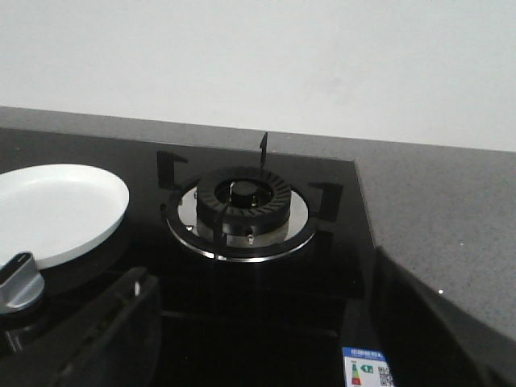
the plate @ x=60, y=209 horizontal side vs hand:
left
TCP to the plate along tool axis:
12.2 in
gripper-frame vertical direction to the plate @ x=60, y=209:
down
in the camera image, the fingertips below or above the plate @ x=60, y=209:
below
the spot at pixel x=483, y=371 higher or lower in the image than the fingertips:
lower
